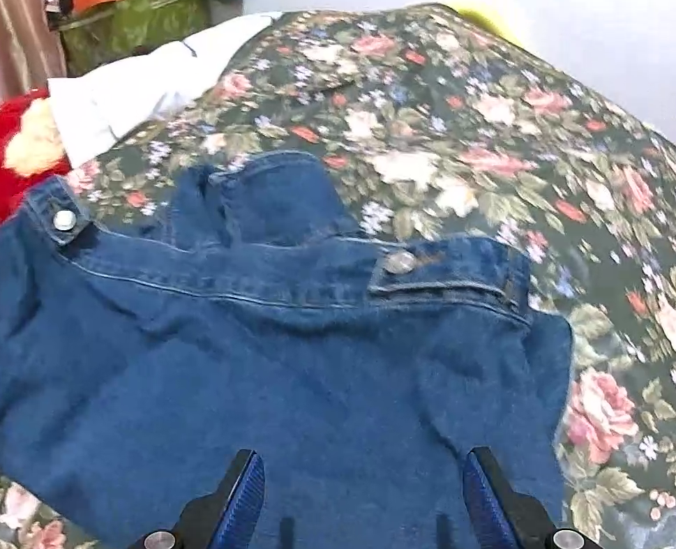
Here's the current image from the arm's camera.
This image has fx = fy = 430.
Between the point at [457, 26] and the point at [642, 453], the one lying at greater depth is the point at [457, 26].
The segment joining the point at [296, 531] and the point at [302, 347] has a length of 11.0 cm.
The front-to-back separation from the point at [302, 347] back to the point at [387, 193] is 6.7 cm.
The estimated depth of the point at [345, 314] from the camera is 24.4 cm.
